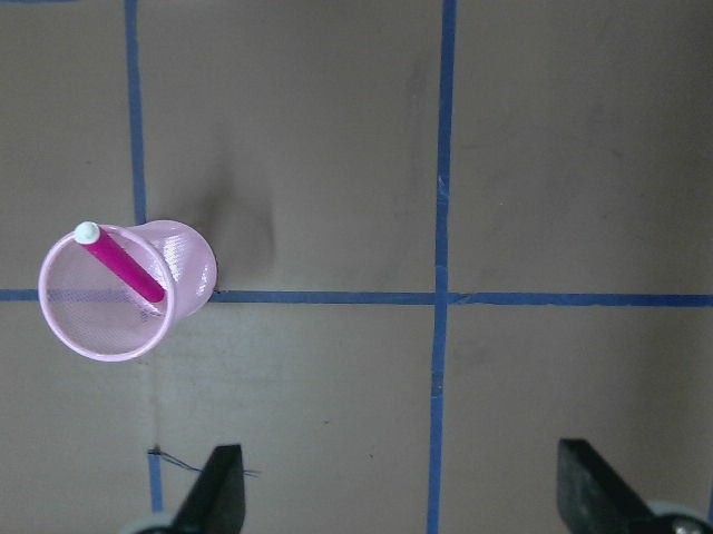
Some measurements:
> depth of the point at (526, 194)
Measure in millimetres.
399 millimetres or so.
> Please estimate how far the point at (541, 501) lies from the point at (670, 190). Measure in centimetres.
Somewhere around 27.4 centimetres.
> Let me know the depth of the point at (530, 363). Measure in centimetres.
Close to 42.1 centimetres.
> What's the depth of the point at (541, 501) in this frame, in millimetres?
The point at (541, 501) sits about 440 millimetres away.
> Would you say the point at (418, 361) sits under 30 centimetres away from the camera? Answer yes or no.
No.
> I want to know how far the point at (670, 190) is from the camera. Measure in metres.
I'd say 0.392 metres.
